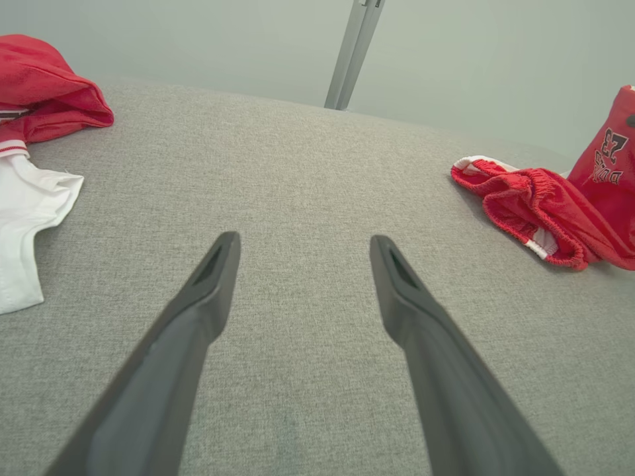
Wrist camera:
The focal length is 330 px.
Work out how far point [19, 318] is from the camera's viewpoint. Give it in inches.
approximately 5.8 inches

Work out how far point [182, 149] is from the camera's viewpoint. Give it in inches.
approximately 10.5 inches

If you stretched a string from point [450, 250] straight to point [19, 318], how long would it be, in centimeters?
approximately 28.8 centimeters

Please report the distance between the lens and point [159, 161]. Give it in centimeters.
approximately 24.7 centimeters

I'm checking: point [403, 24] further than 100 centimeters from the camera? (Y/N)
N

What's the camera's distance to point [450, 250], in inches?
approximately 10.7 inches

